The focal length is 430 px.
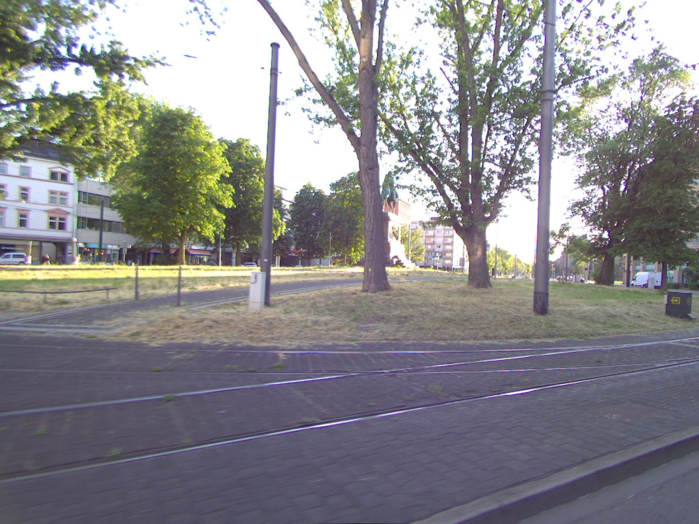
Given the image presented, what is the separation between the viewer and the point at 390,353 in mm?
8148

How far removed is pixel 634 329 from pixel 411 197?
9.29 m

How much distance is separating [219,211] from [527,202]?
34.1 meters

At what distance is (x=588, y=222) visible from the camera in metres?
38.9

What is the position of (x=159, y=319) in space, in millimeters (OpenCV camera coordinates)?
(-4187, 1223, 9676)

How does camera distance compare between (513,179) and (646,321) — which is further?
(513,179)

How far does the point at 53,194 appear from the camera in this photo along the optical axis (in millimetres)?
68823

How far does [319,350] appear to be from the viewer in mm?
8149

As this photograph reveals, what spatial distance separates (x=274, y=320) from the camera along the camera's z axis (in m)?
10.0

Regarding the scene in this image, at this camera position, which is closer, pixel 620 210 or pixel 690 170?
pixel 690 170

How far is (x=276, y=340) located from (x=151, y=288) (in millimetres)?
9462

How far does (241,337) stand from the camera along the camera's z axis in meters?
8.48

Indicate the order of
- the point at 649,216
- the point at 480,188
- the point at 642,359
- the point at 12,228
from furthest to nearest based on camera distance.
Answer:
1. the point at 12,228
2. the point at 649,216
3. the point at 480,188
4. the point at 642,359

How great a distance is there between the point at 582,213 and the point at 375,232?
128 feet

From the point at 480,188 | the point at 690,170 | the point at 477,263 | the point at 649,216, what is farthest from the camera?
the point at 649,216

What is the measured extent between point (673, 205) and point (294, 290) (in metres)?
28.8

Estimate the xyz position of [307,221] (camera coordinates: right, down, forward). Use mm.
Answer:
(-7315, -6911, 75914)

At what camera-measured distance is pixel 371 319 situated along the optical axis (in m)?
10.3

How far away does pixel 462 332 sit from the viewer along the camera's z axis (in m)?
9.60

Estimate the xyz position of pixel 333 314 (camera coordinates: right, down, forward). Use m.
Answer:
(-0.40, 1.28, 10.88)

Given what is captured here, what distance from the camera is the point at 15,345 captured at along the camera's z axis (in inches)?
305

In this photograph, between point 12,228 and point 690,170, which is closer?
point 690,170

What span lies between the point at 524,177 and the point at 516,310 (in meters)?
8.71
